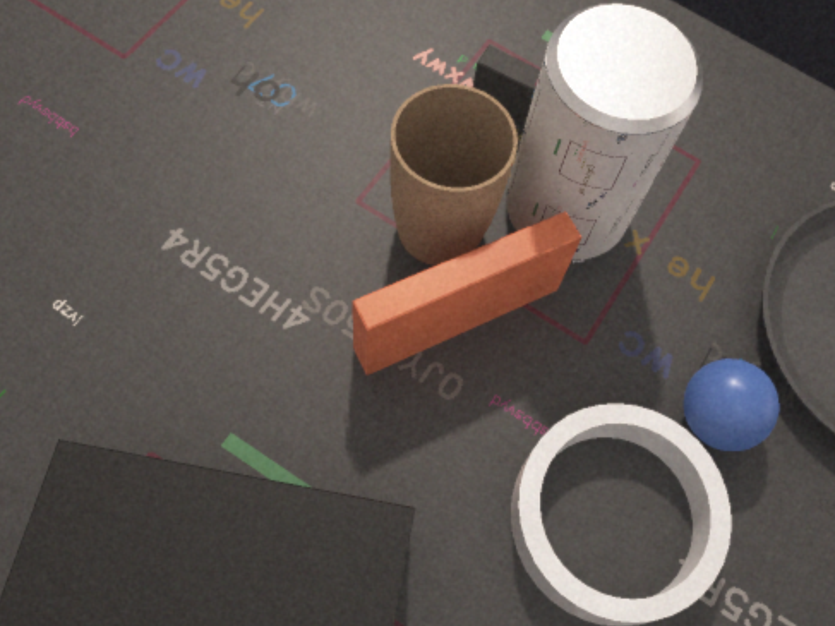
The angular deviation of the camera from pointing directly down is 23 degrees.
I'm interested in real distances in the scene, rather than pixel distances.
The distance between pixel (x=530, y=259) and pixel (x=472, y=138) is 0.072 m.
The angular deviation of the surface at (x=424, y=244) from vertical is 6 degrees.
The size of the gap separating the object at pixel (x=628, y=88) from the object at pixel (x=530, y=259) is 0.005 m.
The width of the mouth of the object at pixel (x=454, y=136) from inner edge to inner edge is 0.051 m.
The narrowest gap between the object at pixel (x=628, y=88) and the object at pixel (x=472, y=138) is 0.009 m.
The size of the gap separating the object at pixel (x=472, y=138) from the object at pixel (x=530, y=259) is 0.015 m.
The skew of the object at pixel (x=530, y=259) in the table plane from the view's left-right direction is 26 degrees.
